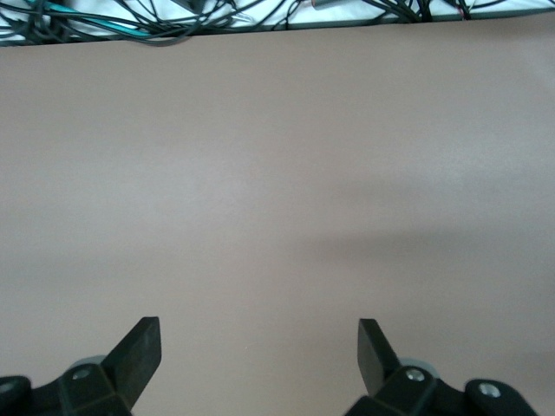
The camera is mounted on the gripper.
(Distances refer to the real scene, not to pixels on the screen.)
Length of the straight line joining the point at (526, 91) and the point at (163, 271)? Use a full sentence.
=> The distance separating the point at (526, 91) and the point at (163, 271) is roughly 60.0 cm.
Length of the straight line joining the point at (296, 127) and the point at (465, 279)? Use a full sentence.
=> The distance separating the point at (296, 127) and the point at (465, 279) is roughly 34.0 cm.
Length of the straight line joining the point at (145, 111) and the point at (506, 227)? Use a full sentence.
=> The distance separating the point at (145, 111) and the point at (506, 227) is roughly 56.6 cm.
Along the viewing direction, how far away is the point at (296, 127)? Use a full sentence.
=> The photo places the point at (296, 127) at a depth of 49.5 cm.
how far away is the point at (506, 227) from the camera in this shot
Use a full sentence.
=> The range from the camera to the point at (506, 227) is 49.5 cm.
What's the depth of the point at (206, 142) in this frame? Use a full sentence.
=> Measured from the camera, the point at (206, 142) is 50.0 cm away.
Determine whether the point at (526, 91) is located at a distance greater than 30 cm from the camera.
=> yes
I'd like the distance from the camera to the point at (465, 279). Use a full sentence.
=> Seen from the camera, the point at (465, 279) lies at a depth of 50.1 cm.
